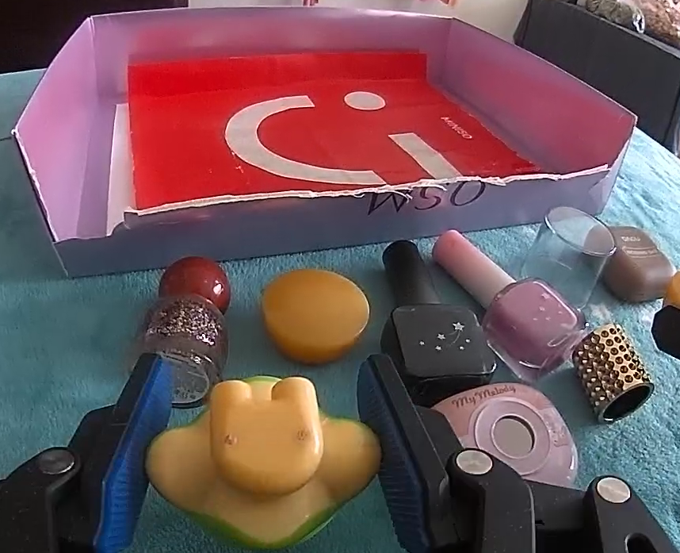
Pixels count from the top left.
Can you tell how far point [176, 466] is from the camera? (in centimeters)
Approximately 8.1 cm.

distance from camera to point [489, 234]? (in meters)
The depth is 0.245 m.

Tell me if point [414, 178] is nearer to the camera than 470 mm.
Yep

